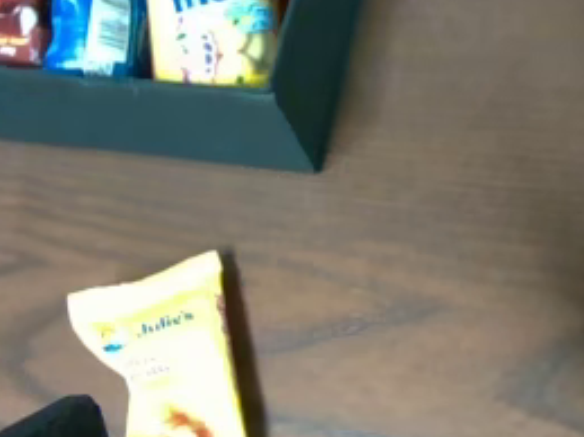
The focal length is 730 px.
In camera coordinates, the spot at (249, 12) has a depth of 315 millimetres.
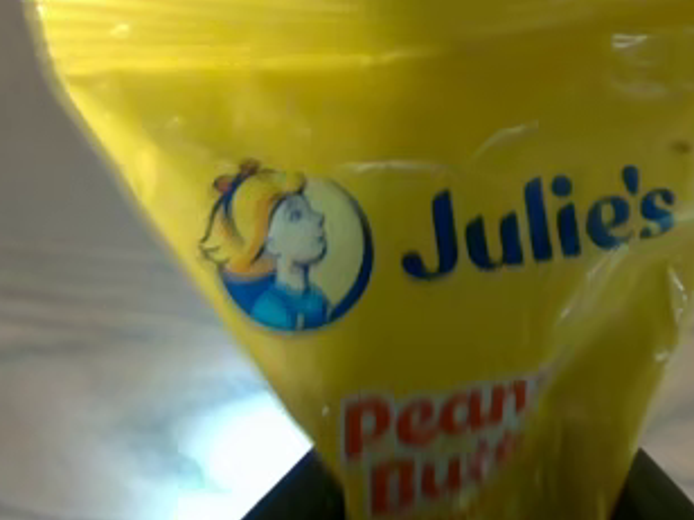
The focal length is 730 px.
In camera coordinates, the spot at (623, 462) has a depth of 72 millimetres.
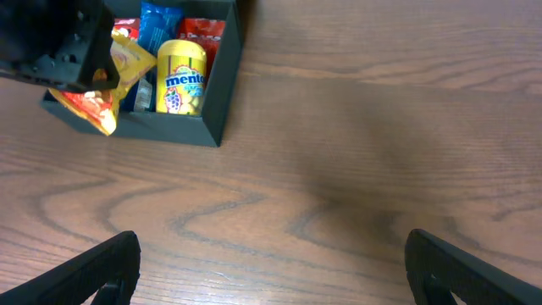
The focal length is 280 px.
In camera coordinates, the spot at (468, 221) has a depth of 304 millimetres.
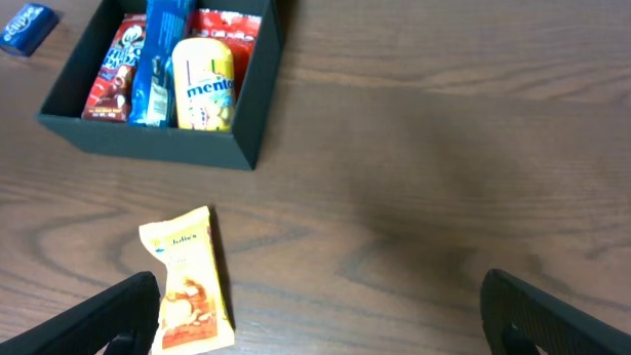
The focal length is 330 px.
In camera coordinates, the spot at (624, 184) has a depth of 331 millimetres.
